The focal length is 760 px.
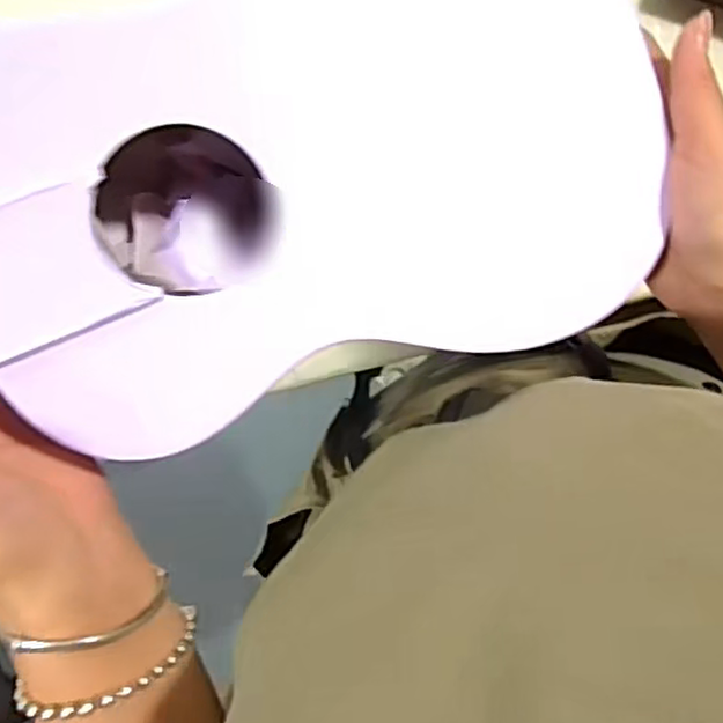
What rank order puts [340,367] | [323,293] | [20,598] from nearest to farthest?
[20,598] → [323,293] → [340,367]

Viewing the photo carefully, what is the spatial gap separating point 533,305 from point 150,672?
201mm

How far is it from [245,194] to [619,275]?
15.1cm

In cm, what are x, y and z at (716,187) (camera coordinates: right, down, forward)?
(13.9, -6.8, 28.1)

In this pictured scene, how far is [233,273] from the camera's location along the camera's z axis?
280mm

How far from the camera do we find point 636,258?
303 millimetres

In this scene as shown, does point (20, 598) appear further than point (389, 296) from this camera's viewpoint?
No

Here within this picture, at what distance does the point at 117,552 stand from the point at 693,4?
401 mm

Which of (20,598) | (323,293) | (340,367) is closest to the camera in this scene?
(20,598)

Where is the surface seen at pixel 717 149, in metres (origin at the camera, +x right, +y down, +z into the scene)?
(0.138, -0.082, 0.279)

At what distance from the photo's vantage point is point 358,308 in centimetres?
29.9

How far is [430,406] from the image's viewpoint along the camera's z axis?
0.401 m

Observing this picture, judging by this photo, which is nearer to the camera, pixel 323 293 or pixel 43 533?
pixel 43 533

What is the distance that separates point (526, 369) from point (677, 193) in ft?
0.425

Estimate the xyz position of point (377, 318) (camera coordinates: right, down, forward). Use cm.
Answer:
(0.8, -1.7, 30.0)

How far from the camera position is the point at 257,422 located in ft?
3.396

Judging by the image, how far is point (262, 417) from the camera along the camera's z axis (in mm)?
1034

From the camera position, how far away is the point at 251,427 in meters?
1.035

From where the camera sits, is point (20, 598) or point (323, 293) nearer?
point (20, 598)

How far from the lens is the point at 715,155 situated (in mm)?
279

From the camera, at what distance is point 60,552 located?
0.271 meters

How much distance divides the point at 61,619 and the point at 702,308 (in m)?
0.267

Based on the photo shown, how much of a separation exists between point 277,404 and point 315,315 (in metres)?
0.759
